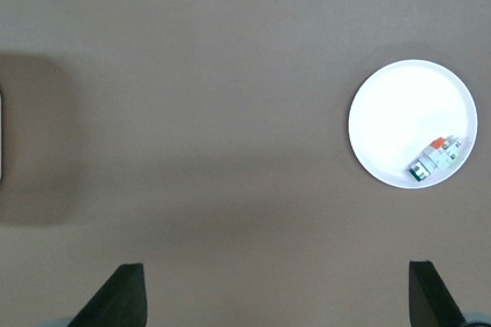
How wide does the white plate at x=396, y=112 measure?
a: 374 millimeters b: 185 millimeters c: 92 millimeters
b

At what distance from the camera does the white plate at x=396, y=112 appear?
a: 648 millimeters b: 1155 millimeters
a

